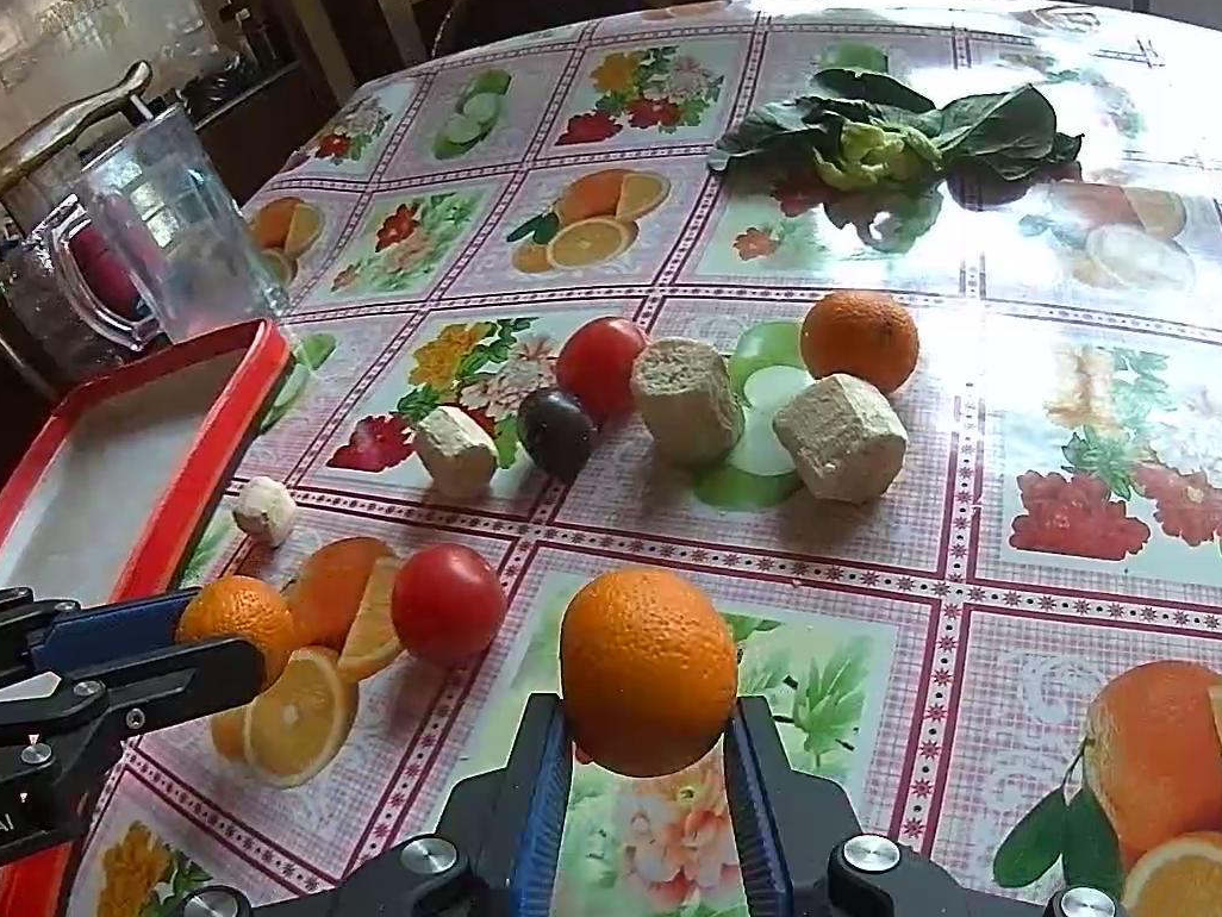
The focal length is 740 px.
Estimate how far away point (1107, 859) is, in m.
0.122
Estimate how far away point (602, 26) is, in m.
0.422
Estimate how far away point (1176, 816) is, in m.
0.122
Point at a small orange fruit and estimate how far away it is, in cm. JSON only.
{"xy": [858, 332], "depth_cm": 20.0}
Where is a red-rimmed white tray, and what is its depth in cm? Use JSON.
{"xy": [103, 505], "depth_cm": 31.5}
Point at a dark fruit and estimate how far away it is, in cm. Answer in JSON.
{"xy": [553, 424], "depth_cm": 22.4}
